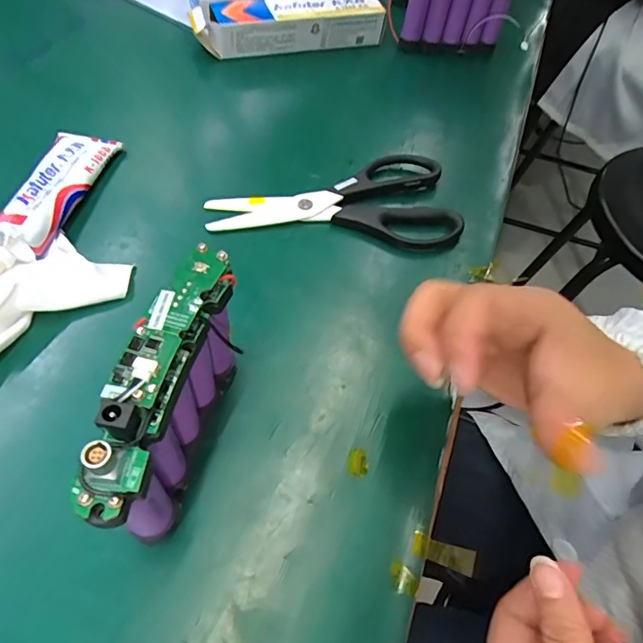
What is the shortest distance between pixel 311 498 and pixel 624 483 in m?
0.316

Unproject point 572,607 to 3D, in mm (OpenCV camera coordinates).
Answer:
(103, 117, 195)

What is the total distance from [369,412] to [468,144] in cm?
27.7

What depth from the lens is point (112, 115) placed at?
417mm

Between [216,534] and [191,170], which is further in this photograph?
[191,170]

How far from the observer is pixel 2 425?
259mm

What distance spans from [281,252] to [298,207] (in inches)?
1.68

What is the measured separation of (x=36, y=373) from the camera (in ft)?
0.911

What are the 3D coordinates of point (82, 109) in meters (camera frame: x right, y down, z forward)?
(-0.213, -0.189, 0.429)

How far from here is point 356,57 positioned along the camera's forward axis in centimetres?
50.2

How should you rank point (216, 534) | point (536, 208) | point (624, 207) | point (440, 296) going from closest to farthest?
point (440, 296) < point (216, 534) < point (624, 207) < point (536, 208)

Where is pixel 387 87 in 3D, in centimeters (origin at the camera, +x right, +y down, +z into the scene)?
(6.7, -23.8, 48.6)

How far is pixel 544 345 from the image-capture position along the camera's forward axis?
0.669ft

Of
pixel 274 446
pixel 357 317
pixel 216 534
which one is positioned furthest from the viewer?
pixel 357 317

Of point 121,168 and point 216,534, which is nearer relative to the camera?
point 216,534

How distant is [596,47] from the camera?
0.883 metres

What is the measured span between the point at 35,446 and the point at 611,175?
0.764 meters

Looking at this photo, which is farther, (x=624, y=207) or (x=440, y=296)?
(x=624, y=207)

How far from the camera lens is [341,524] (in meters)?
0.242

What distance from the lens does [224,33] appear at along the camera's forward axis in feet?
1.486

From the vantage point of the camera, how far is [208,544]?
23.1 centimetres

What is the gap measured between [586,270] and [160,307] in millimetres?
637

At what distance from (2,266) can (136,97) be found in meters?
0.227
